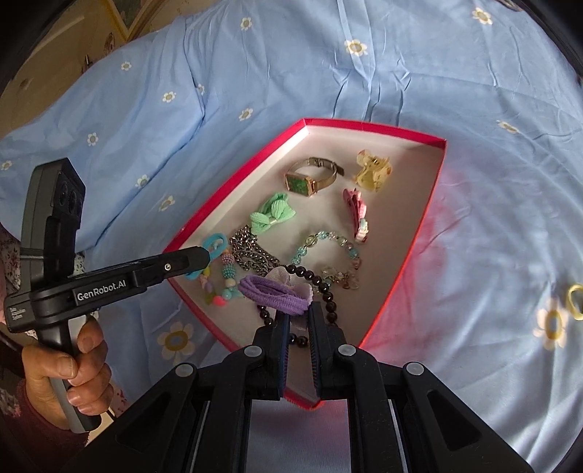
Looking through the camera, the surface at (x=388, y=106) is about 12.0 inches away.
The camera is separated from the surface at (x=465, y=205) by 6.5 inches.
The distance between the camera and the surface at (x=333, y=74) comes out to 14.1 inches.
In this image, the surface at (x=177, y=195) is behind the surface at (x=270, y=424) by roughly 11.0 inches.
